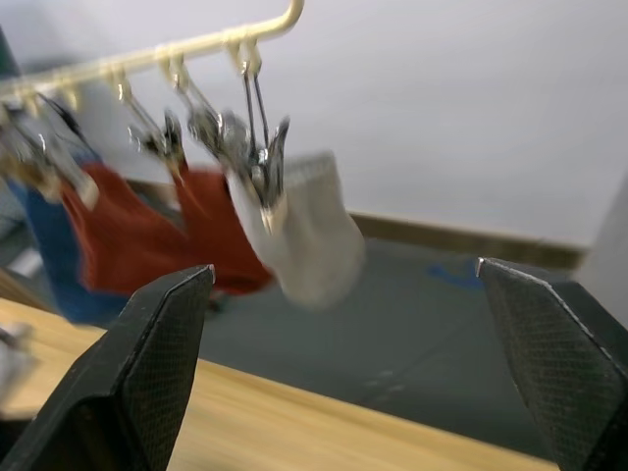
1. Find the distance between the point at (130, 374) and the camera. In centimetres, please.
5.9 centimetres.
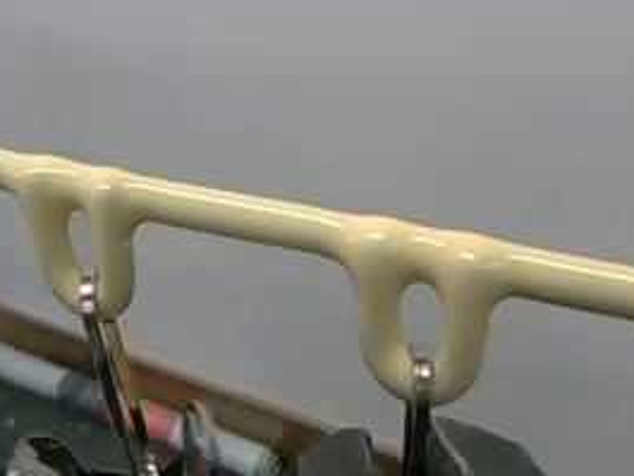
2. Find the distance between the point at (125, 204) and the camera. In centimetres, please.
12.6 centimetres.
